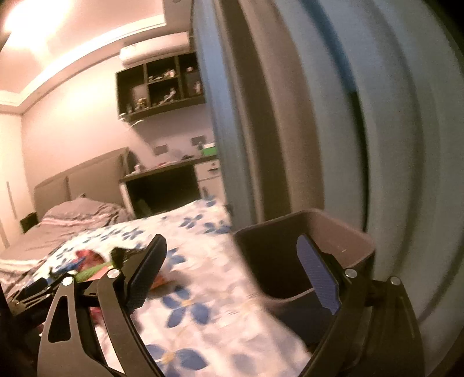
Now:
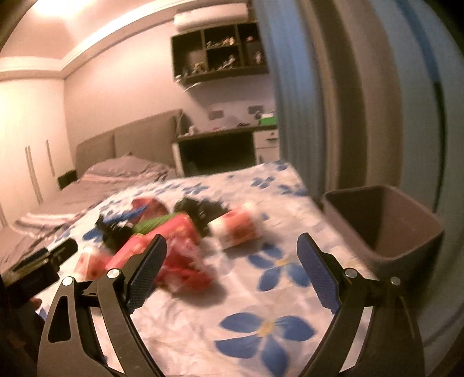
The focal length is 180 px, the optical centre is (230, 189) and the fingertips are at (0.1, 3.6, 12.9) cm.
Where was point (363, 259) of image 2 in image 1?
[259, 300]
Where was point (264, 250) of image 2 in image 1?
[175, 292]
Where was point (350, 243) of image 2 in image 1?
[251, 283]
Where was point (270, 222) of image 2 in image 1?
[186, 264]
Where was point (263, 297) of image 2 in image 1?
[168, 333]
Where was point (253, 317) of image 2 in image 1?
[158, 348]
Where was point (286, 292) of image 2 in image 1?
[187, 329]
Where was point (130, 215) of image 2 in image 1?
[71, 266]
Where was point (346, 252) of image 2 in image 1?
[244, 292]
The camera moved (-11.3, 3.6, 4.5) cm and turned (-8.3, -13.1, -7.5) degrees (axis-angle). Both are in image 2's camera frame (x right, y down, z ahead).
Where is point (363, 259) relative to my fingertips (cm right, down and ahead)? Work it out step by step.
Match in image 1: (259, 300)
Lens distortion: too large to triangulate
Depth ~ 18.7 cm
Right of the camera ~ 18.7 cm
Down from the camera ~ 9.9 cm
Offset = (right, down, depth) - fingertips = (18.7, 9.9, 18.7) - (0.1, 3.6, 12.9) = (18.6, 6.3, 5.8) cm
Between the fingers? no
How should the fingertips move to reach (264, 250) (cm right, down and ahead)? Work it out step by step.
Match in image 1: (175, 292)
Lens distortion: too large to triangulate
Depth ~ 29.1 cm
Right of the camera ~ 5.8 cm
Down from the camera ~ 10.4 cm
Offset = (right, down, depth) - fingertips = (5.8, 10.4, 29.1) - (0.1, 3.6, 12.9) = (5.7, 6.8, 16.2) cm
Between the fingers? no
